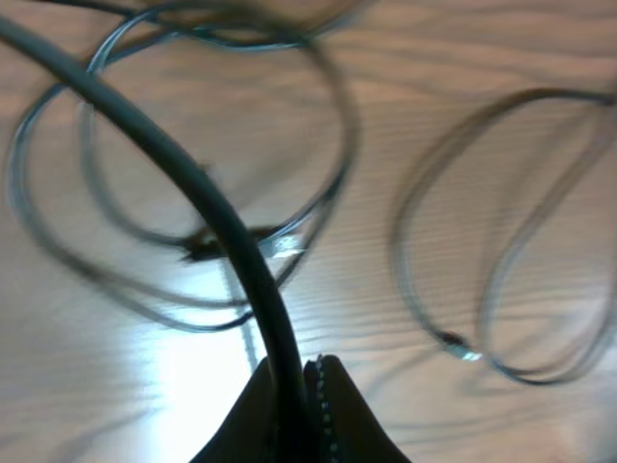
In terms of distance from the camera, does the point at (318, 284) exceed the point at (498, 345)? nope
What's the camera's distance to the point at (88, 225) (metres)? around 0.237 metres
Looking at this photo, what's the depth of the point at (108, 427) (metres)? around 0.267 metres
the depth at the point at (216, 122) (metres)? around 0.243 metres
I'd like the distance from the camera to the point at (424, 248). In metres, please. around 0.298 metres
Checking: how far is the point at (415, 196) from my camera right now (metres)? around 0.287 metres
